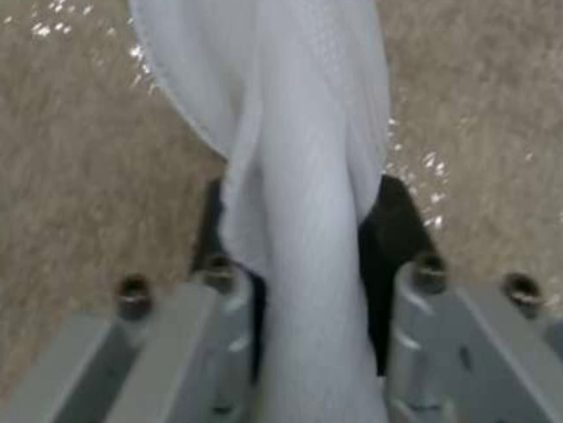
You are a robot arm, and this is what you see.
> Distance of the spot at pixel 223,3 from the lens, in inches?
4.8 inches
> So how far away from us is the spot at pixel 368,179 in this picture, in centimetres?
11.2 centimetres
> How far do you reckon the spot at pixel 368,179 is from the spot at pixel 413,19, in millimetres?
68 millimetres
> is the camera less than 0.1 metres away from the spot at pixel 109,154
nope
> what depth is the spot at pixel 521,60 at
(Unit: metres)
0.151 metres
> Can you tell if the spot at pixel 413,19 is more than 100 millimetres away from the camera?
yep
